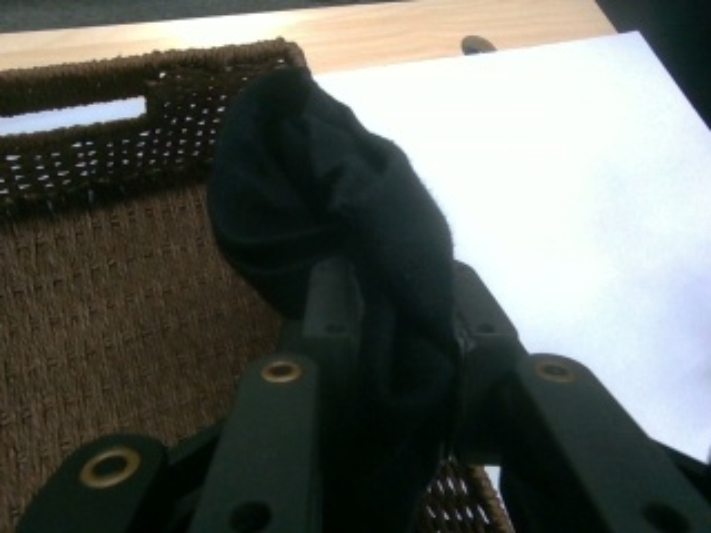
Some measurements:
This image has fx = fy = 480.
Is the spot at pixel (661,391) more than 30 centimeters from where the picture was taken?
yep
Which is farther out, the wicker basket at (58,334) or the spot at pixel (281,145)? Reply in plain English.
Between the spot at pixel (281,145) and the wicker basket at (58,334), the one that lies farther from the camera is the wicker basket at (58,334).
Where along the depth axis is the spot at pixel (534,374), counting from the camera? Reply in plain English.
The image puts the spot at pixel (534,374) at a depth of 7.2 centimeters.
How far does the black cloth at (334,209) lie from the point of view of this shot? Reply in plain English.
In camera coordinates, the black cloth at (334,209) has a depth of 9.7 centimeters.
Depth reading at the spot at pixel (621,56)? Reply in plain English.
Along the camera's viewing axis, the spot at pixel (621,56) is 61.2 centimeters out.
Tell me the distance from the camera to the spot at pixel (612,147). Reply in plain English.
The z-distance from the camera to the spot at pixel (612,147) is 54.1 centimeters.
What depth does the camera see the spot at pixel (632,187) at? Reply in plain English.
The spot at pixel (632,187) appears at a camera distance of 52.6 centimeters.
